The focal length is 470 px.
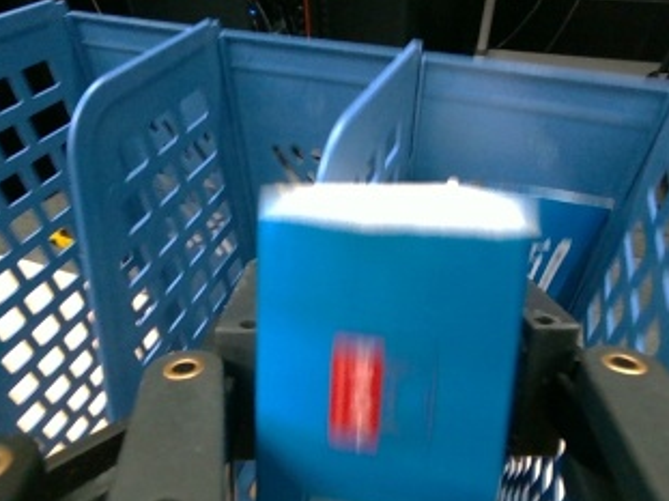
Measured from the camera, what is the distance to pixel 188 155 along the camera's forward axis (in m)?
0.197

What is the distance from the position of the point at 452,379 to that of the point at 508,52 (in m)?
1.928

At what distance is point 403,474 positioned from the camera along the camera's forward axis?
70 millimetres

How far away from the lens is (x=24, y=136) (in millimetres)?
204

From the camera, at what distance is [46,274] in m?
0.231

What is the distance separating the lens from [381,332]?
0.221 feet

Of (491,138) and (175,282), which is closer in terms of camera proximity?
(491,138)

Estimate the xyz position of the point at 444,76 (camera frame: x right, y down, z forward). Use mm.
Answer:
(38, -61, 162)

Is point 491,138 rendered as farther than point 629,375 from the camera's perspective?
Yes

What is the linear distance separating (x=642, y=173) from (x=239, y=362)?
151 millimetres

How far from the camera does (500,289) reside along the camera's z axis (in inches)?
2.54

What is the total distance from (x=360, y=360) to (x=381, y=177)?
10.3 cm

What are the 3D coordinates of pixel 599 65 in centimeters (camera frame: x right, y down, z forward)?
(91.6, -64.1, 160.3)

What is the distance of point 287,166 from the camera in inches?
8.49

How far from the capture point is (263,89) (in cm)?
19.4

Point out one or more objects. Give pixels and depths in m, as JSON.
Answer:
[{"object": "book", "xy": [388, 340], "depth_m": 0.067}]

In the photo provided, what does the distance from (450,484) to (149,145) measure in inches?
5.71

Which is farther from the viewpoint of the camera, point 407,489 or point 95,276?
point 95,276
